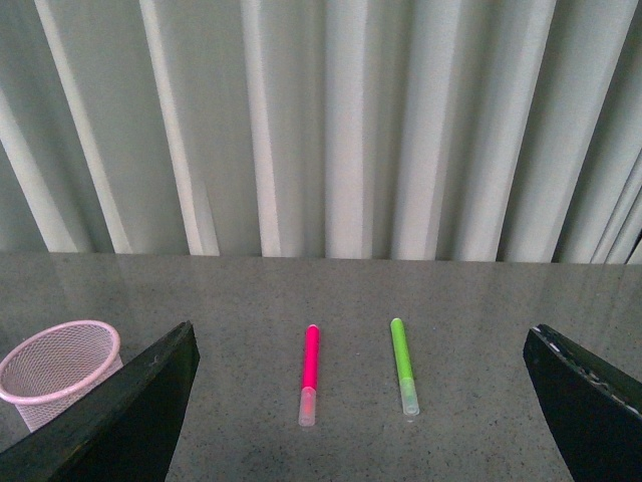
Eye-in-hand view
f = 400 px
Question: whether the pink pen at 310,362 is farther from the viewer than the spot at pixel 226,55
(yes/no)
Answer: No.

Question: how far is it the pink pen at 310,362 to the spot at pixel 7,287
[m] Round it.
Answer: The distance is about 0.49 meters.

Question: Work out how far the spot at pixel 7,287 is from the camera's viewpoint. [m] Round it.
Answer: I'd estimate 0.59 meters.

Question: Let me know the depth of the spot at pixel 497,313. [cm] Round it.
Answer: That's 53 centimeters.

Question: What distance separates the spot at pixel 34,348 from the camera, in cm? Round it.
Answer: Its depth is about 34 centimeters.

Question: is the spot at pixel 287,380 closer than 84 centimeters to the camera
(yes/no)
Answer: Yes.

